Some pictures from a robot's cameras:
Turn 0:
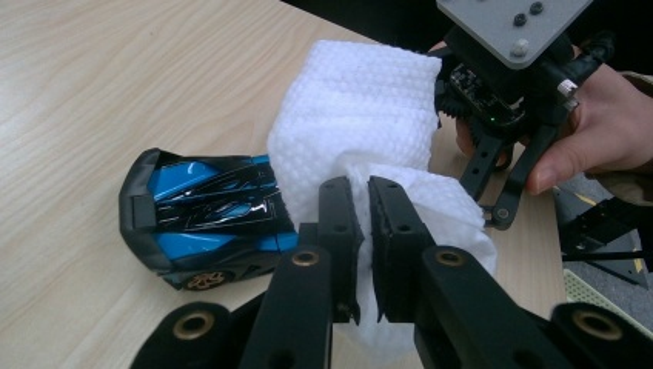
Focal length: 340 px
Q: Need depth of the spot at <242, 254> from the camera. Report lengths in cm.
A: 15.3
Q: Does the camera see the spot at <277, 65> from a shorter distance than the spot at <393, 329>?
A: No.
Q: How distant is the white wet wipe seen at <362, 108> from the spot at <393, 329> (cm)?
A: 6.2
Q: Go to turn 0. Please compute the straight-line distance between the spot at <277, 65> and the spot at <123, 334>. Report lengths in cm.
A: 23.1
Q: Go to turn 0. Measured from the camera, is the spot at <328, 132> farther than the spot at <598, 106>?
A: No.
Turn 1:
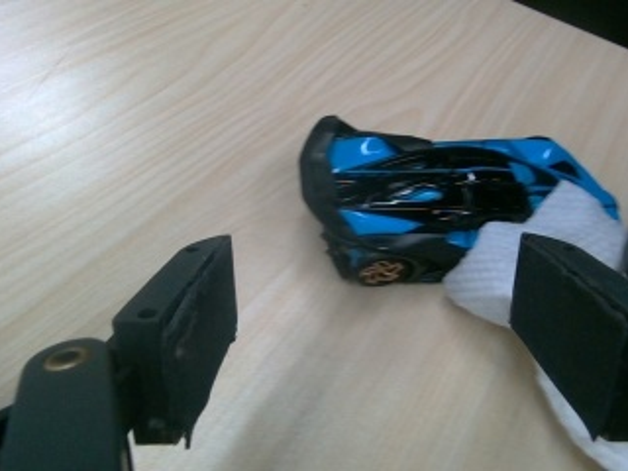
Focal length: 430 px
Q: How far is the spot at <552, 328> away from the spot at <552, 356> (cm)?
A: 0.5
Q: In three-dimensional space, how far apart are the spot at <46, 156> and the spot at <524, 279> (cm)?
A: 20.7
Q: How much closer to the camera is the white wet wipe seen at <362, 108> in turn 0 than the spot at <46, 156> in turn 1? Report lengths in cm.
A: 9.9
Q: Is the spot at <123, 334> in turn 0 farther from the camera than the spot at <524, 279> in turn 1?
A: Yes.
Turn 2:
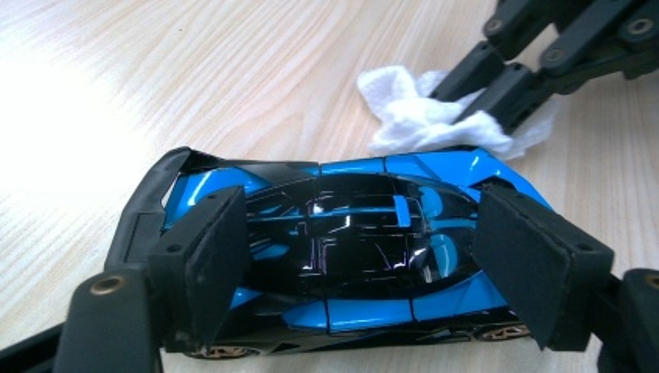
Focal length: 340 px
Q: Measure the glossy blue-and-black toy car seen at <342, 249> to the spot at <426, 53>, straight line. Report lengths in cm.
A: 16.6
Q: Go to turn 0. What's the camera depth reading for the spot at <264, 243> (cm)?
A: 15.9
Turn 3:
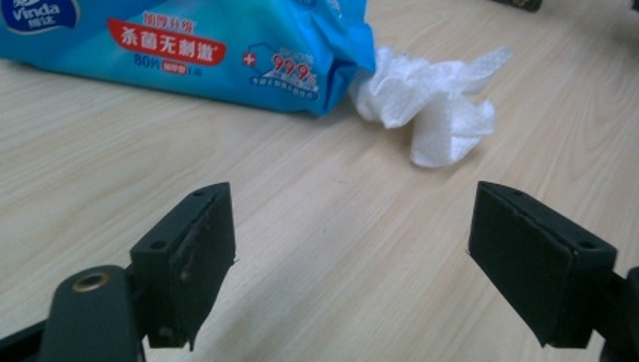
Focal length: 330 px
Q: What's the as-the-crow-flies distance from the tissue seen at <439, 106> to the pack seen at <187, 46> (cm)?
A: 13.5
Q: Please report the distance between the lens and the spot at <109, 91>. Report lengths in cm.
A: 18.4
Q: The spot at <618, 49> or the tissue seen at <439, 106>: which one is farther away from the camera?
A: spot at <618, 49>
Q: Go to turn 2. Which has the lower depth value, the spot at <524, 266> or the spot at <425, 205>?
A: spot at <524, 266>
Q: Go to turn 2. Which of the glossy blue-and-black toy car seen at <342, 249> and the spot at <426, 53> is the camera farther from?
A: spot at <426, 53>
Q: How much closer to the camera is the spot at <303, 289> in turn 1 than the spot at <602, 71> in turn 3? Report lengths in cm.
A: 13.7
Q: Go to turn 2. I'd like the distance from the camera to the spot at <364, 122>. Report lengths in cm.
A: 17.6
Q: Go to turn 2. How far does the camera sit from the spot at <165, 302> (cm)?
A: 6.0
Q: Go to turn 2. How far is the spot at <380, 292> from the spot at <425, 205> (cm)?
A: 3.0
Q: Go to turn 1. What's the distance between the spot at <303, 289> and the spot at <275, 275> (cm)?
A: 1.3
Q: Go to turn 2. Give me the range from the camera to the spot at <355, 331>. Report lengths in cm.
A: 8.5
